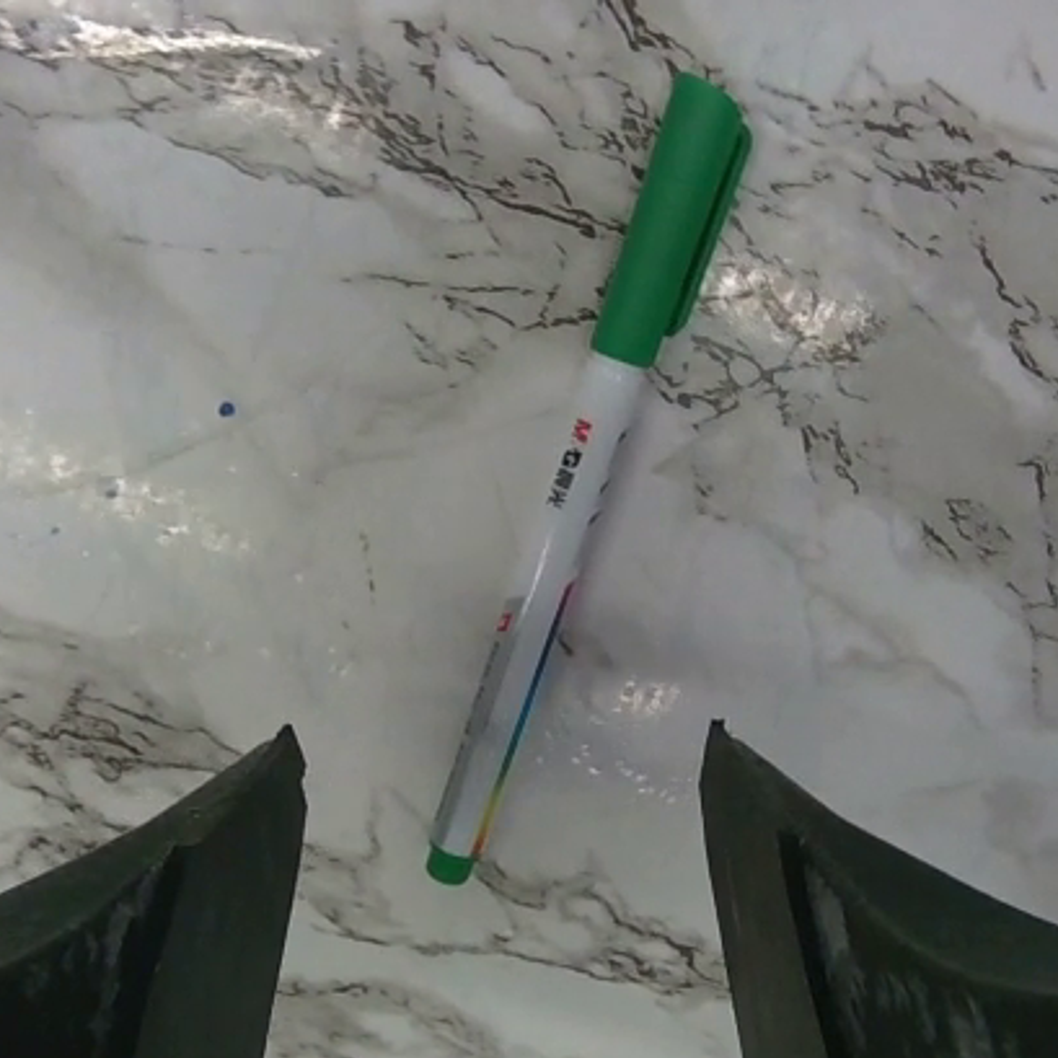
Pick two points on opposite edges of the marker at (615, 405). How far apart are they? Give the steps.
Physical span ≈ 14.1 cm
Opposite edges: (456, 884), (720, 91)
Apparent span = sqrt((720 - 456)^2 + (884 - 91)^2) = 836 px
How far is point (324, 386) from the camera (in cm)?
17.3
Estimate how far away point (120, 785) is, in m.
0.198
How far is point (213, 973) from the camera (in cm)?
10.9
